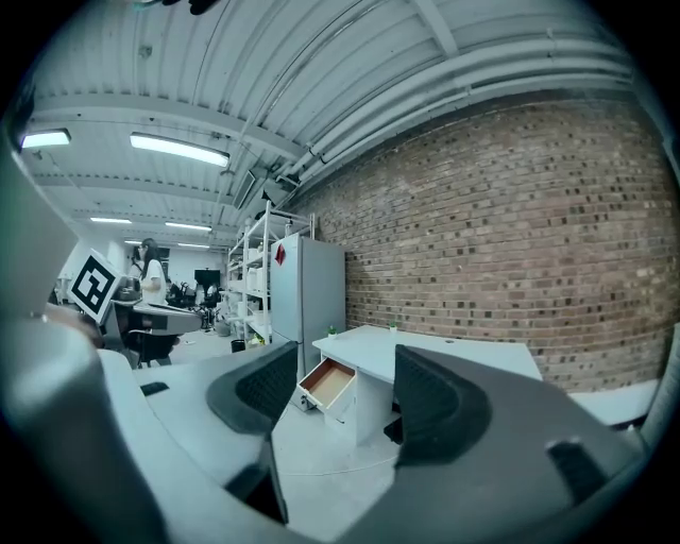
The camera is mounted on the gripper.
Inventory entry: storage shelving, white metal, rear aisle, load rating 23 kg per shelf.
Determine the distance from the spot at column 327, row 384 to point column 316, row 232. Report lengths in feet. A rough figure will do.
=> Roughly 6 ft.
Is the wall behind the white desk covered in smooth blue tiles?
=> No, the wall behind the white desk is made of brown brick.
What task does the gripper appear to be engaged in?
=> The gripper is empty and appears to be facing a white desk, possibly to interact with its drawer, although the exact task is not certain.
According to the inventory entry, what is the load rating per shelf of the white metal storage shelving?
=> The load rating is 23 kg per shelf.
Please tell me the depth of point column 220, row 224 as seen from the camera. Report lengths in feet. A rough figure will do.
=> Roughly 13 ft.
The spot at column 327, row 384 vs point column 316, row 232, which is nearer the lens?
=> The spot at column 327, row 384.
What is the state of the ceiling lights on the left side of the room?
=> The ceiling lights are switched on.
